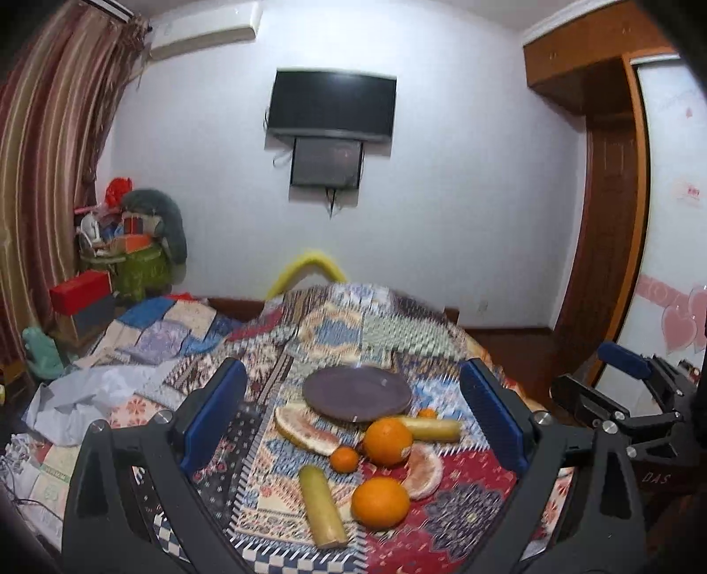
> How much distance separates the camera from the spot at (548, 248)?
178.3 cm.
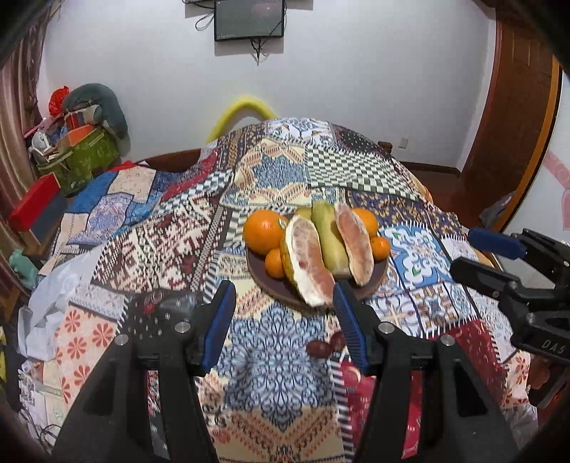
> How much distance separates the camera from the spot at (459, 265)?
10.9 cm.
